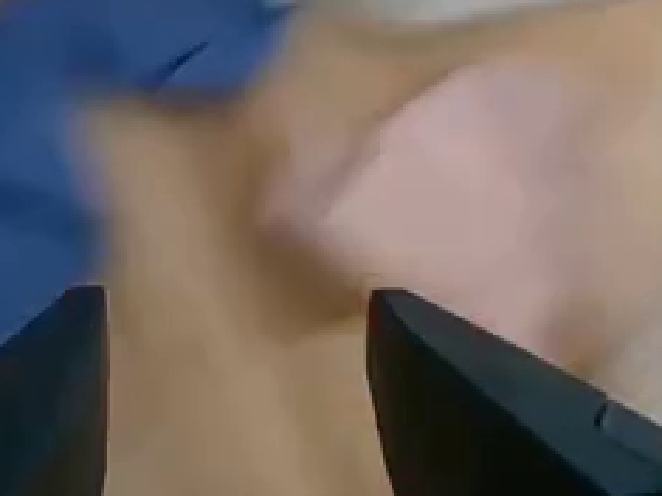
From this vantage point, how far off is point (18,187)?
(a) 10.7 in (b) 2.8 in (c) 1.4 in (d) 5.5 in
a
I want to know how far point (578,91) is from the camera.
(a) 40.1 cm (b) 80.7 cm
a
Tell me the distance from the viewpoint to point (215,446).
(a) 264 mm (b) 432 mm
a
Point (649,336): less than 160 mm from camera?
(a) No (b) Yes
a
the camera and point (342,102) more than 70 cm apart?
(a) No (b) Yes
a
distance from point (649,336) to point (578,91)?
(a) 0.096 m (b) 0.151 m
b
